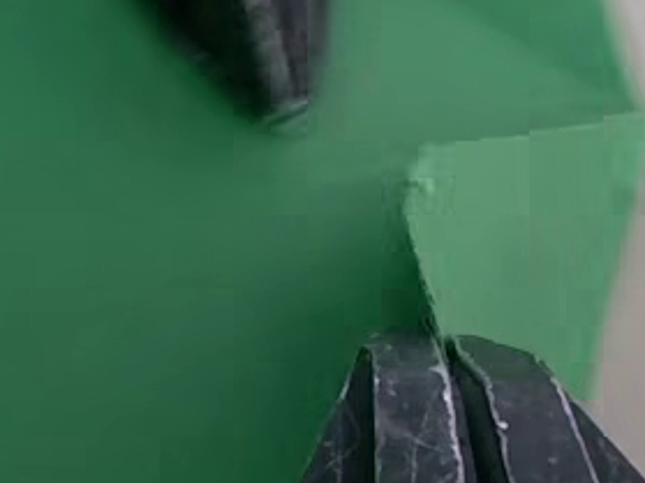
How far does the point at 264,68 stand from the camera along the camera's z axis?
119 mm

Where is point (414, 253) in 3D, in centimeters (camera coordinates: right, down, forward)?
(1.1, 0.1, 10.5)

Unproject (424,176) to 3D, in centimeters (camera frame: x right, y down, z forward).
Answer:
(1.3, -0.8, 11.2)

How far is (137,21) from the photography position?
0.129 metres

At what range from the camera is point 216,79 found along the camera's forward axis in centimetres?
12.6

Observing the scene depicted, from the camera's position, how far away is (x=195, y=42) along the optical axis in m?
0.124

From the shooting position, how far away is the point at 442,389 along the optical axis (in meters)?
0.076

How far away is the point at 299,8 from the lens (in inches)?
4.62

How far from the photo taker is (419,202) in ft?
0.355

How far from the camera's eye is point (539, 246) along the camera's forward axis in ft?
0.366

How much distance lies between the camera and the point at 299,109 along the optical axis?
0.124 metres
